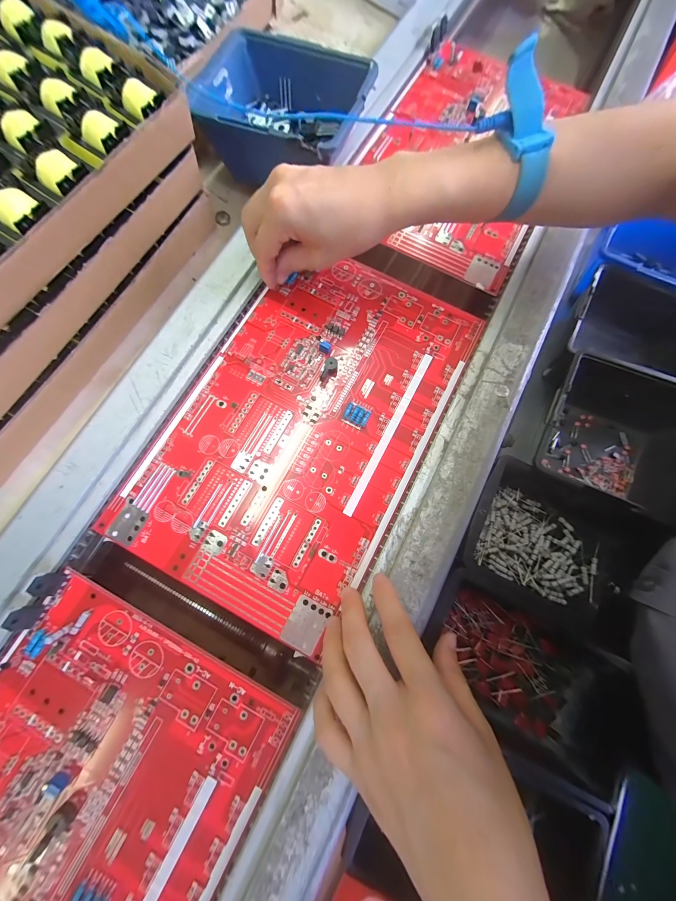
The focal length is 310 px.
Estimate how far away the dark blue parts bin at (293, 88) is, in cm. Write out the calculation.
Edges: (188, 87), (372, 87)
Physical size ≈ 17.9 cm
Size in the image = 372 − 188 = 184 px
Depth = focal length × physical size ÷ size in the image = 310 × 17.9 ÷ 184 = 30.2 cm
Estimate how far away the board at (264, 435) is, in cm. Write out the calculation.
Edges: (393, 279), (204, 596)
Physical size ≈ 31.2 cm
Size in the image = √((393 − 204)² + (596 − 279)²) = 369 px
Depth = focal length × physical size ÷ size in the image = 310 × 31.2 ÷ 369 = 26.2 cm
